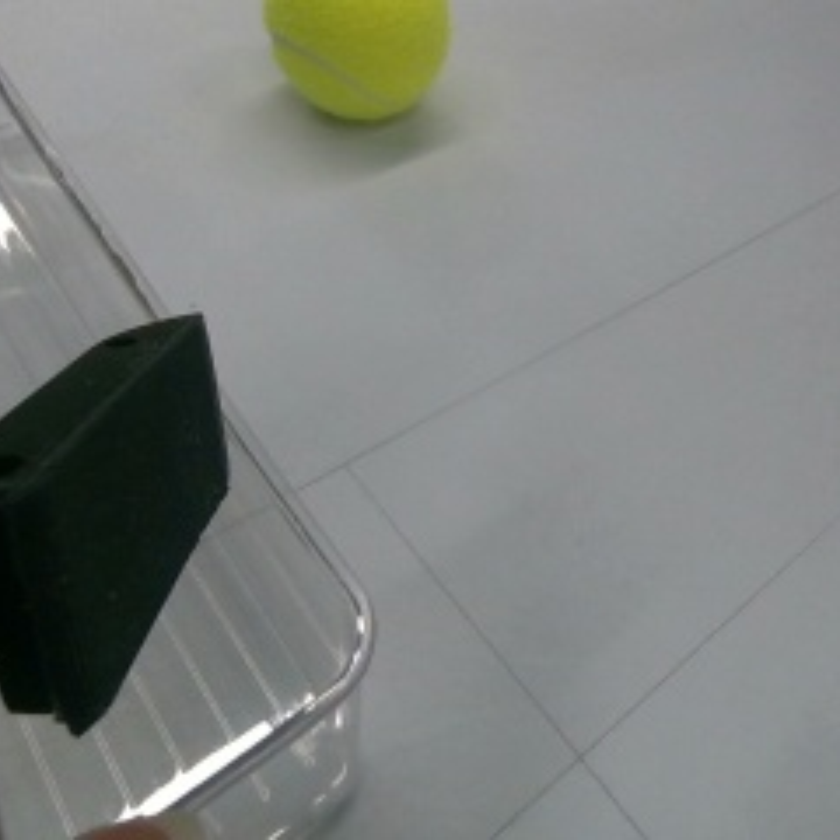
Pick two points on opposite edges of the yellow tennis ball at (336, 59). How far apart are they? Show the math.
Real span ≈ 5.8 cm
Endpoints: (278, 59), (442, 59)
Span in pixels = 442 − 278 = 164 px
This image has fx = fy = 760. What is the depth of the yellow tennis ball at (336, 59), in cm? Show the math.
Depth = focal length × real span ÷ span in pixels = 760 × 5.8 ÷ 164 = 26.9 cm
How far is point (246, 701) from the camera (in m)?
0.157
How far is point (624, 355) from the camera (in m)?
0.238
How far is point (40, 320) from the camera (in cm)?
21.1
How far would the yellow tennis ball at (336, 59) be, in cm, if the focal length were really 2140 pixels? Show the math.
Depth = focal length × real span ÷ span in pixels = 2140 × 5.8 ÷ 164 = 75.7 cm
